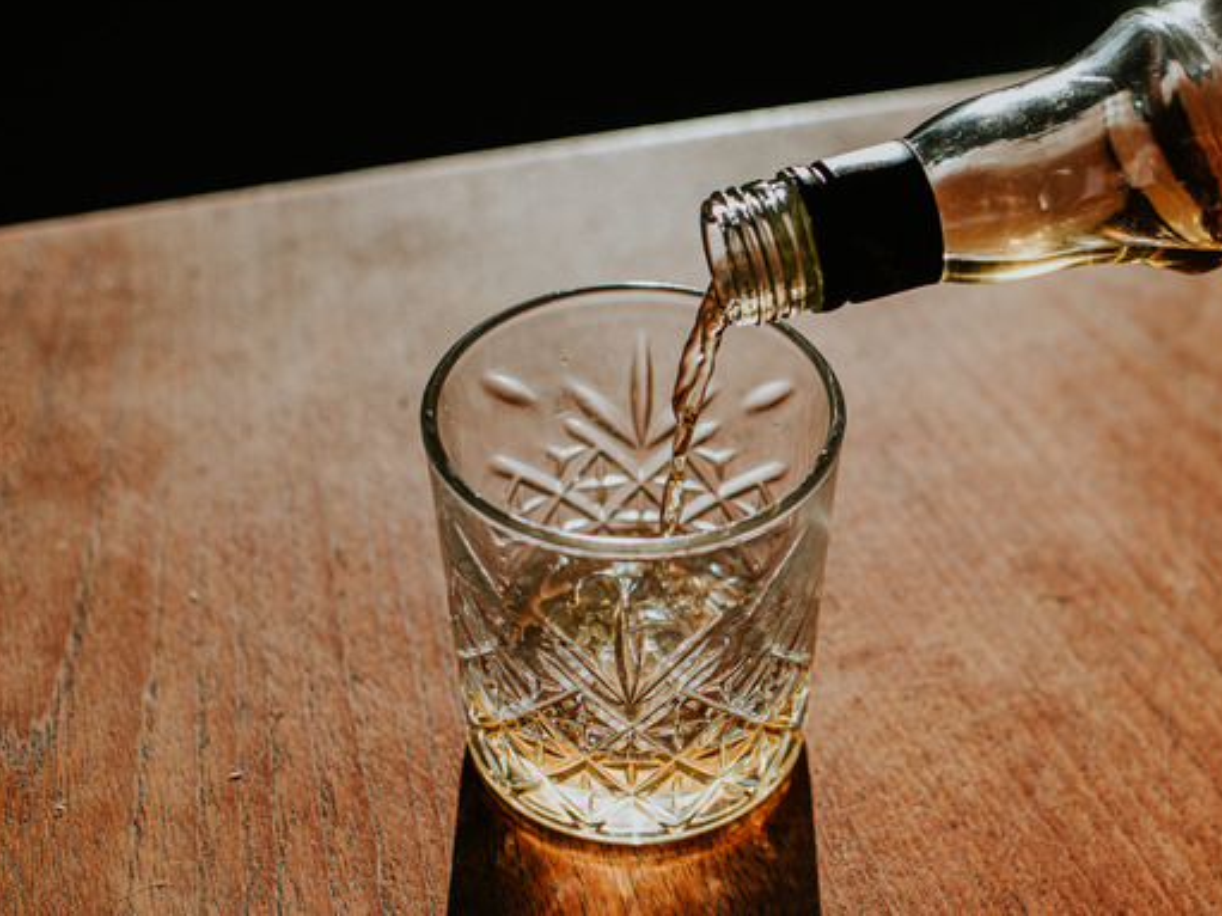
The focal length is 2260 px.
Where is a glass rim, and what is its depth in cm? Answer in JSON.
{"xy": [620, 541], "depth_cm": 43.8}
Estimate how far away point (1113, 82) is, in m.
0.511
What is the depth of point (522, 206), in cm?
68.2
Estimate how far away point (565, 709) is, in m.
0.483
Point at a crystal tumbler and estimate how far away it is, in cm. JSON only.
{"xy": [599, 572], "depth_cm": 46.9}
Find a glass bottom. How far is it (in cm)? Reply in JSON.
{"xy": [632, 785], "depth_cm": 49.0}
